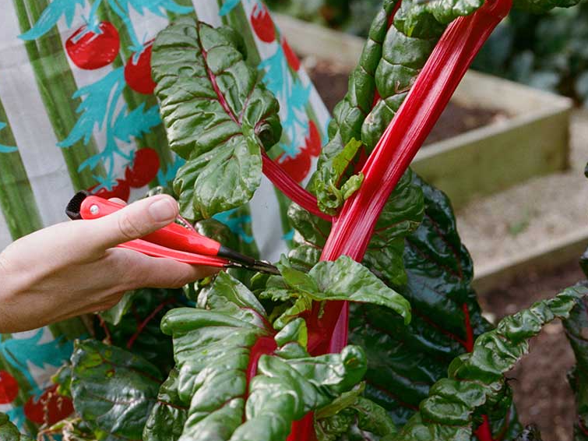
| length (the red pruning shears at pixel (170,240)) | 0.5 feet |
| distance camera to the red pruning shears at pixel (170,240) | 4.0 feet |
| measured distance the wooden raised bed at pixel (473,147) to the red pruning shears at pixel (170,240) | 6.6 feet |
